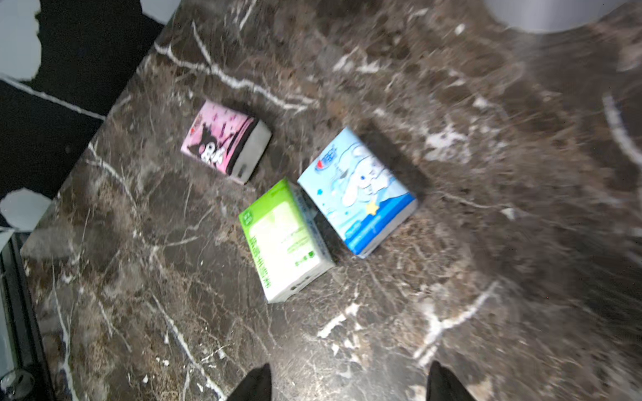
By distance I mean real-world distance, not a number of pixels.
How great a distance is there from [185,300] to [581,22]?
0.372 metres

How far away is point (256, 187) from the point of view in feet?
0.886

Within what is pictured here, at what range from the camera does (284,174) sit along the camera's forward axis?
25.9 cm

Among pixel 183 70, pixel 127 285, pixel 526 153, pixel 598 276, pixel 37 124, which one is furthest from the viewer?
pixel 37 124

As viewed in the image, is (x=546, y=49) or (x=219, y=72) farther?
(x=219, y=72)

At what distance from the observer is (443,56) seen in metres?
0.212

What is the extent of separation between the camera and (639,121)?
14.7 cm

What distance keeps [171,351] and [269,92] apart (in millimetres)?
251

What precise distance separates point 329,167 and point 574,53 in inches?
6.79

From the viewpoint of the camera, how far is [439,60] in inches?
8.39

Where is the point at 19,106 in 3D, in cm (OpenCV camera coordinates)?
(-38.2, -11.0, 40.2)

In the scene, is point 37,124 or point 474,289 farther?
point 37,124

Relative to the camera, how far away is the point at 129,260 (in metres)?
0.332

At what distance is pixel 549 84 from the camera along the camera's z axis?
0.568ft

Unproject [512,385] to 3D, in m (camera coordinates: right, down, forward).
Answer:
(0.110, 0.099, 0.146)

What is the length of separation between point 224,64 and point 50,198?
37.8 centimetres

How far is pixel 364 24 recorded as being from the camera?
0.254 m

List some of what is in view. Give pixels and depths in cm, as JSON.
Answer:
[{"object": "blue pack", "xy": [357, 192], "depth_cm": 19.0}]
